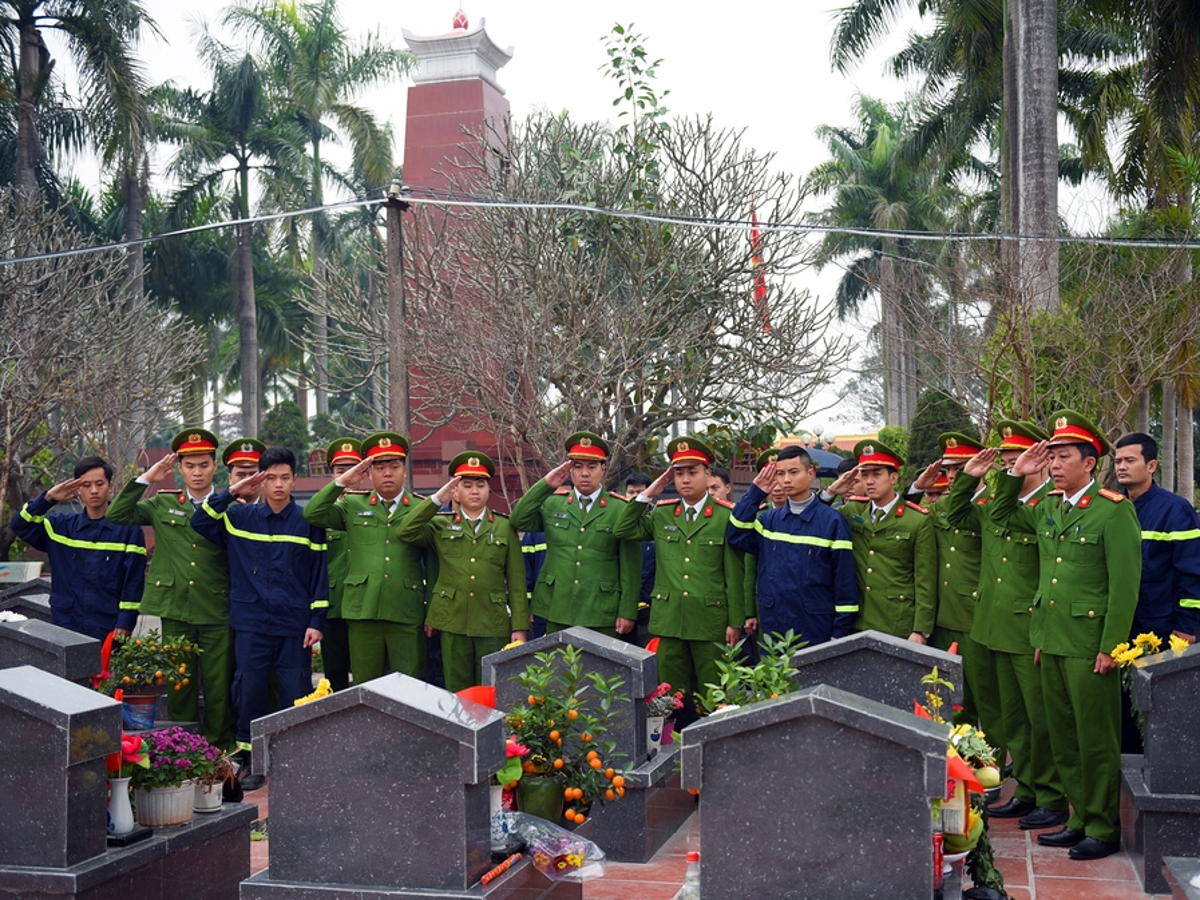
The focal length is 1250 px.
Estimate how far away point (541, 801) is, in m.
5.410
